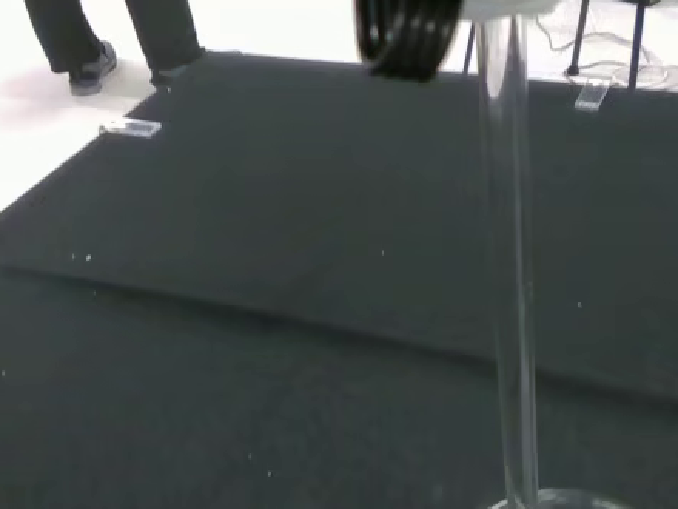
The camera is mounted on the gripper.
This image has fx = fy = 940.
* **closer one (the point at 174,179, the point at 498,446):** the point at 498,446
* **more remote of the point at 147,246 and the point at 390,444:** the point at 147,246
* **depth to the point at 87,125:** 220.0 cm
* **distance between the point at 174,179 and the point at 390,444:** 29.4 cm
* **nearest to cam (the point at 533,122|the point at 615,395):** the point at 615,395
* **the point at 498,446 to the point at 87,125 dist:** 192.3 cm
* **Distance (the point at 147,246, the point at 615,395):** 29.7 cm
